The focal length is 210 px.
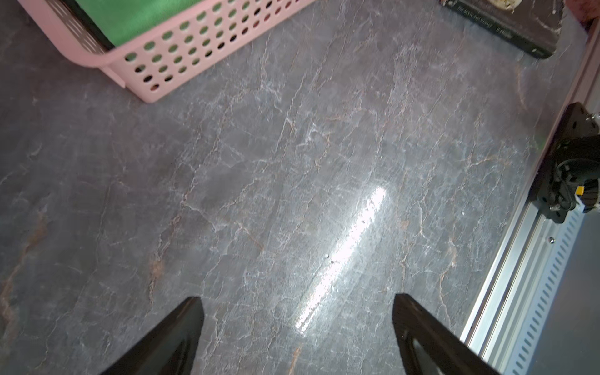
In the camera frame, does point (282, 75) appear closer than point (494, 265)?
Yes

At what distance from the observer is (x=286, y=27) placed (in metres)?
0.253

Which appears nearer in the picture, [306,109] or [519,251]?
[306,109]

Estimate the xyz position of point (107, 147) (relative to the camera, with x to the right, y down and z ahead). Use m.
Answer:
(-0.183, -0.034, 0.200)

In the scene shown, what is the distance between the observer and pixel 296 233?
0.239 m

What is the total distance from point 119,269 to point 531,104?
61.1 cm

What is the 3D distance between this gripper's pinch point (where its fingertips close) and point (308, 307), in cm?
16.1

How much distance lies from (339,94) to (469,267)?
28.8 cm

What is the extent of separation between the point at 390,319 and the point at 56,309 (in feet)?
1.114

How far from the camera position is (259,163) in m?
0.234

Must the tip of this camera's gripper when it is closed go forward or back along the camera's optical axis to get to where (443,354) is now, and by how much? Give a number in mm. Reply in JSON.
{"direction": "back", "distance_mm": 32}

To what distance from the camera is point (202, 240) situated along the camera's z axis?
0.215m

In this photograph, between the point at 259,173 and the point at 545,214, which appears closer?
the point at 259,173

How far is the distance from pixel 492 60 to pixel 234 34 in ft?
1.301

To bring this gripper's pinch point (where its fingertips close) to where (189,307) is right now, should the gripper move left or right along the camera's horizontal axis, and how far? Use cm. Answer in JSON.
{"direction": "left", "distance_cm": 4.4}

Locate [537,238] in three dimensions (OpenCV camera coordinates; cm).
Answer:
(37.9, 7.8, 33.1)

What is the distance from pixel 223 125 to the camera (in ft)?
0.748

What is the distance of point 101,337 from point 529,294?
0.546m

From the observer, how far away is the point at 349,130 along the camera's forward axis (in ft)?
0.867

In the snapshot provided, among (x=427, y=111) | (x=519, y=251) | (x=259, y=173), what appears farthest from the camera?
(x=519, y=251)

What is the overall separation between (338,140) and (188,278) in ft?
0.712

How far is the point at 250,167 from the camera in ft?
0.760

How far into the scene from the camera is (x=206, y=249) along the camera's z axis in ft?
0.707

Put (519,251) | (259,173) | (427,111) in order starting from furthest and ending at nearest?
(519,251) → (427,111) → (259,173)

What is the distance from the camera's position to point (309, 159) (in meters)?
0.249

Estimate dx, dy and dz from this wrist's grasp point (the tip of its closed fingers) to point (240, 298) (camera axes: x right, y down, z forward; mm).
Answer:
(-61, 60, 125)

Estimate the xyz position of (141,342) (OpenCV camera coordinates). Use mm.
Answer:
(-51, 48, 68)
